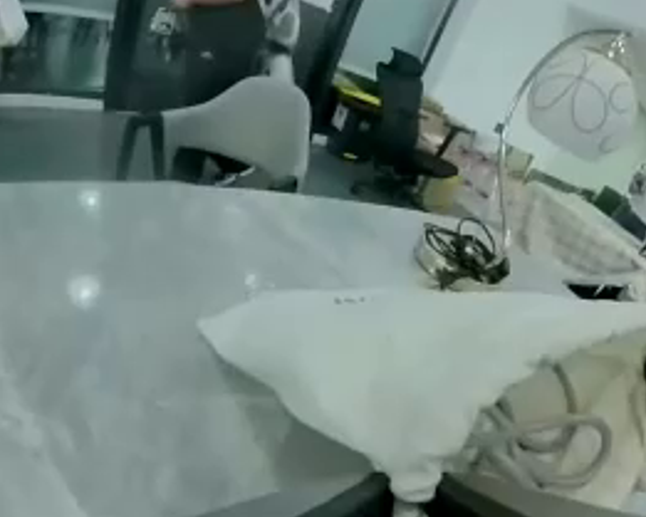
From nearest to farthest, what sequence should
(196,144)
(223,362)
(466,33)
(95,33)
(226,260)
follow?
(223,362), (226,260), (196,144), (95,33), (466,33)

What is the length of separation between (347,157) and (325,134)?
1.023 ft

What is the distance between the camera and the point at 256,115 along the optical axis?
1126 mm

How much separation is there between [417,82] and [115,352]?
2.81 meters

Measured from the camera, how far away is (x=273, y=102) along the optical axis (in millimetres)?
1104

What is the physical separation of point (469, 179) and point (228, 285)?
341.1 cm

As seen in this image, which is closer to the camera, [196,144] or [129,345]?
[129,345]

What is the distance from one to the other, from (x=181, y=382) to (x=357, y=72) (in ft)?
11.24

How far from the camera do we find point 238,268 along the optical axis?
0.41 meters

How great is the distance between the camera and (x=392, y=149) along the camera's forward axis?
2623mm

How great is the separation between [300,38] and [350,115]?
0.74 m

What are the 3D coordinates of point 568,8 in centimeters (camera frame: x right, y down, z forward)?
(233.8, -265.0, 294.9)

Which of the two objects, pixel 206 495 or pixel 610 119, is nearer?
pixel 206 495

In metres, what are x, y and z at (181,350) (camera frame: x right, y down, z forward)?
(-0.116, 0.072, 0.298)

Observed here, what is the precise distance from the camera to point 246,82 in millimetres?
1121

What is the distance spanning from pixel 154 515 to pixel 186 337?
146 mm

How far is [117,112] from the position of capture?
2657mm

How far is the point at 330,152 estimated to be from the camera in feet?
10.99

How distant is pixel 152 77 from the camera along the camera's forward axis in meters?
2.65

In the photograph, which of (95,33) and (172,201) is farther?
(95,33)

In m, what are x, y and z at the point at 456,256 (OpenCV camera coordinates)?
(0.194, -0.006, 0.525)

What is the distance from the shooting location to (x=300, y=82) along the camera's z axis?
120.96 inches

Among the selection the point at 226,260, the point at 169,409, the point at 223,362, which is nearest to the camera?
the point at 169,409
